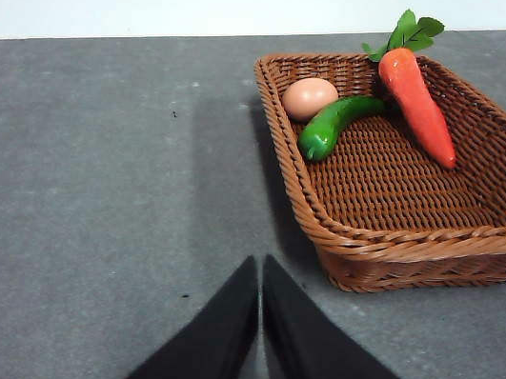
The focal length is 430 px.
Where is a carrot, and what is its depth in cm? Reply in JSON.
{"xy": [398, 68], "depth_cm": 42.3}
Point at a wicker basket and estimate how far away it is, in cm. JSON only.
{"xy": [392, 220], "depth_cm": 31.8}
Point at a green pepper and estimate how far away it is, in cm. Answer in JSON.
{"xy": [317, 139], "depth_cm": 35.7}
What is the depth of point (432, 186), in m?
0.356
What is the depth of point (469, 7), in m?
0.790
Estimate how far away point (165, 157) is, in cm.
40.0
